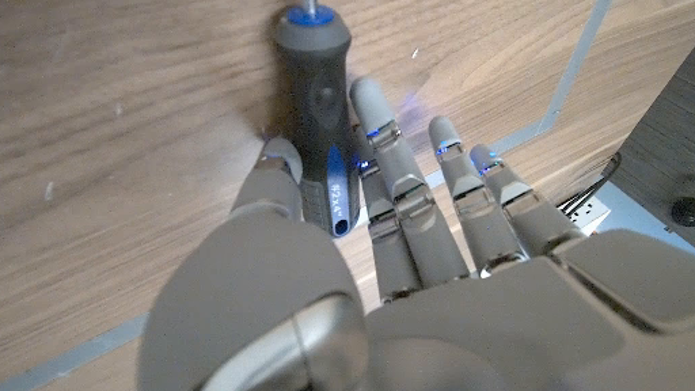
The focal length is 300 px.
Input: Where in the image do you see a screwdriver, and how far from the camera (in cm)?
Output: x=312, y=105, 11.0 centimeters
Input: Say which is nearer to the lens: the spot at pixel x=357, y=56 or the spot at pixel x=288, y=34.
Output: the spot at pixel x=288, y=34
